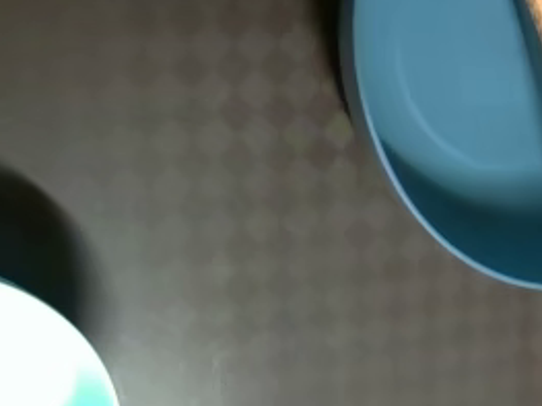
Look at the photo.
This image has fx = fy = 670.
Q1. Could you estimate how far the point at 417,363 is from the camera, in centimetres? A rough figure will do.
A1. roughly 31 cm

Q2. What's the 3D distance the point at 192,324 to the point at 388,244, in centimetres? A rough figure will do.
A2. roughly 9 cm

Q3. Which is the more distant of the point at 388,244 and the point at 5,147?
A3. the point at 388,244

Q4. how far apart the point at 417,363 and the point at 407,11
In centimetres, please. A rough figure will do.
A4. roughly 15 cm

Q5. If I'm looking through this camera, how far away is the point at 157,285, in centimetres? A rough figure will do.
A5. roughly 26 cm

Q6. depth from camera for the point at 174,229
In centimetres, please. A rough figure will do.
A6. roughly 26 cm

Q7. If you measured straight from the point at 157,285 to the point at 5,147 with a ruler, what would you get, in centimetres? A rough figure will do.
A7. roughly 8 cm

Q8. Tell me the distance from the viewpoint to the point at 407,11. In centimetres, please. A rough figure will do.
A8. roughly 27 cm

